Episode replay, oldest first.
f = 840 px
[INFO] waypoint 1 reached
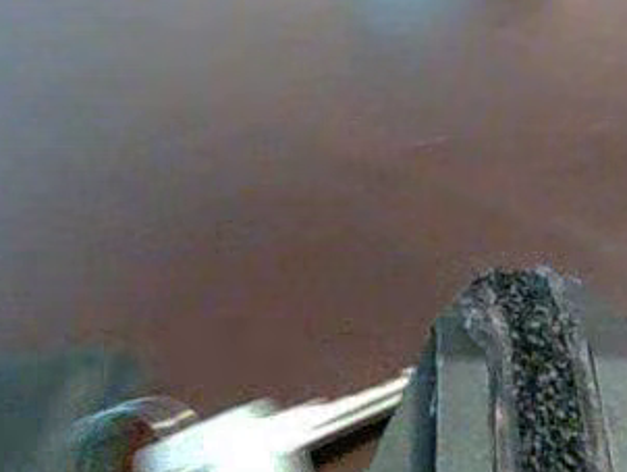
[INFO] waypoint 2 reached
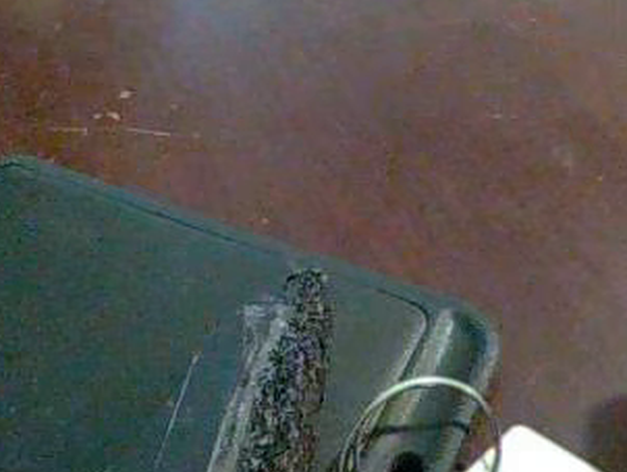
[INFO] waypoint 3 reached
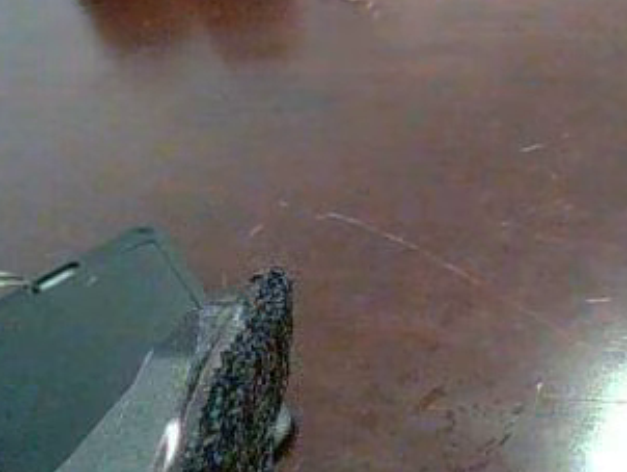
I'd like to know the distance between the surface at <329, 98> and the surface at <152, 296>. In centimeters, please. Best guess: 10.0 cm.
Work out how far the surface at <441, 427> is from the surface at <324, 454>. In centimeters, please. Estimated: 2.6 cm.
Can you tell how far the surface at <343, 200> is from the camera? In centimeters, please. Close to 25.3 cm.
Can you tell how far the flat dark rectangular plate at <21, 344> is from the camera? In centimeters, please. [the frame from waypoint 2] Around 13.5 cm.
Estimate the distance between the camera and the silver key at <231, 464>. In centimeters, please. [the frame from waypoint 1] The camera is 13.2 cm from the silver key at <231, 464>.
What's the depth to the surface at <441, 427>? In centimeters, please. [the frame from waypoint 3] 18.1 cm from the camera.
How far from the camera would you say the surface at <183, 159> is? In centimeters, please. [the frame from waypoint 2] About 15.7 cm from the camera.
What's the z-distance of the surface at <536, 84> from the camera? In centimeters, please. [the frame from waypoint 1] About 20.8 cm from the camera.
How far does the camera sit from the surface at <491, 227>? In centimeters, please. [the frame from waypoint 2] It's roughly 13.6 cm from the lens.
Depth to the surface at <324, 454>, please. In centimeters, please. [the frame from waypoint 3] It's about 18.5 cm away.
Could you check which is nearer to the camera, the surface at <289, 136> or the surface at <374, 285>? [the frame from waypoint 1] It's the surface at <374, 285>.
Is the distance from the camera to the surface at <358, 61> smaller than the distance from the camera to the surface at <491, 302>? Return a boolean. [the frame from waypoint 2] false
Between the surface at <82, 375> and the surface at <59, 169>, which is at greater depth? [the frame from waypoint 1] The surface at <59, 169>, I'd say.
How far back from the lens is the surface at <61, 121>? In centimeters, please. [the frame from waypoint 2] I'd say 17.0 cm.
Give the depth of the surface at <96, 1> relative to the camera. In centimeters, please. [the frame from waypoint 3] The camera is 43.7 cm from the surface at <96, 1>.
